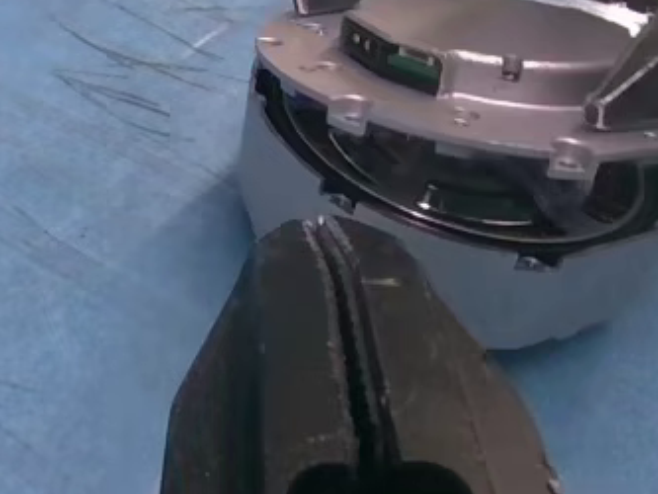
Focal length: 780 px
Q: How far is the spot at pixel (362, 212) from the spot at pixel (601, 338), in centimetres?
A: 6.7 centimetres
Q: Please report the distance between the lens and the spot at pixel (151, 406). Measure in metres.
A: 0.140 metres
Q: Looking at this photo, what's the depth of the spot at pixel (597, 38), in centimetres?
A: 15.7 centimetres
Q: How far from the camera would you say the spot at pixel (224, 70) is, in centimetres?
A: 23.2 centimetres
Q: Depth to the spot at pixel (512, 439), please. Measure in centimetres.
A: 6.9 centimetres
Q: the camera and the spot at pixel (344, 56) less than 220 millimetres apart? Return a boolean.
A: true
